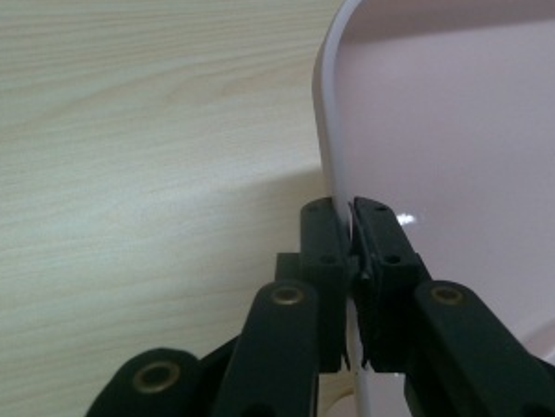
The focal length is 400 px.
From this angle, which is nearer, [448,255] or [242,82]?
[448,255]

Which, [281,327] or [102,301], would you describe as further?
[102,301]

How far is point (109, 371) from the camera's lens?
23.5 centimetres

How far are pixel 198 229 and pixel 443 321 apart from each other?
0.648ft

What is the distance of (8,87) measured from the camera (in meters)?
0.237

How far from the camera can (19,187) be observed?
0.770 ft

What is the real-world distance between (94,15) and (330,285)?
243 millimetres

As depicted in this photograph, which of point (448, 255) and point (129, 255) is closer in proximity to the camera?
point (448, 255)

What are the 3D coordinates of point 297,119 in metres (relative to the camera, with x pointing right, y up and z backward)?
(0.014, 0.058, -0.261)

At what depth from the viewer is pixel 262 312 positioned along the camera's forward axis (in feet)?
0.229

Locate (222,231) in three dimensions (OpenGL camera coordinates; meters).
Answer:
(-0.033, -0.014, -0.249)

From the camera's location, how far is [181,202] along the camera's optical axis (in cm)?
24.7

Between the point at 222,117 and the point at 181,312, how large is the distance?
0.400 ft

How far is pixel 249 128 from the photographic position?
256mm

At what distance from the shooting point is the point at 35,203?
0.235m

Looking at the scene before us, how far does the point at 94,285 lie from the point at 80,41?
144 millimetres

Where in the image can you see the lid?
(511, 152)

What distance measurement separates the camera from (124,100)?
0.808ft
